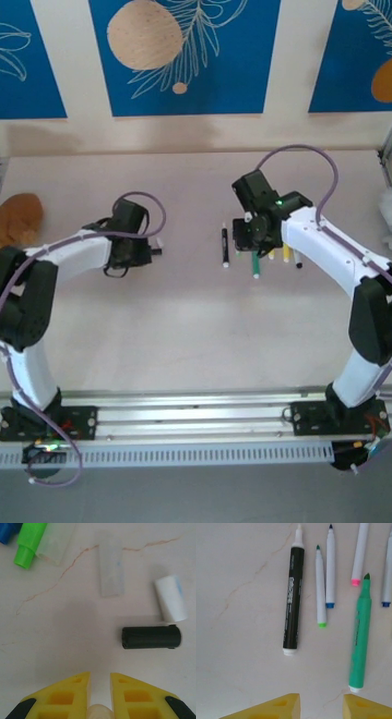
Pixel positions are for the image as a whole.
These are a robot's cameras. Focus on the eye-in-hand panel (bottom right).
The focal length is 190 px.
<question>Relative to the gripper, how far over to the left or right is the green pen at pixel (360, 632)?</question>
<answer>40 mm to the right</answer>
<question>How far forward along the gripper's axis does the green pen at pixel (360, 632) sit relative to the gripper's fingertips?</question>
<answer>109 mm</answer>
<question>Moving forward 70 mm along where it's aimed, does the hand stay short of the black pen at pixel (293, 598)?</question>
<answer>yes</answer>
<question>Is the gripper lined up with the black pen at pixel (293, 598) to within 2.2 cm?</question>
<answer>no</answer>
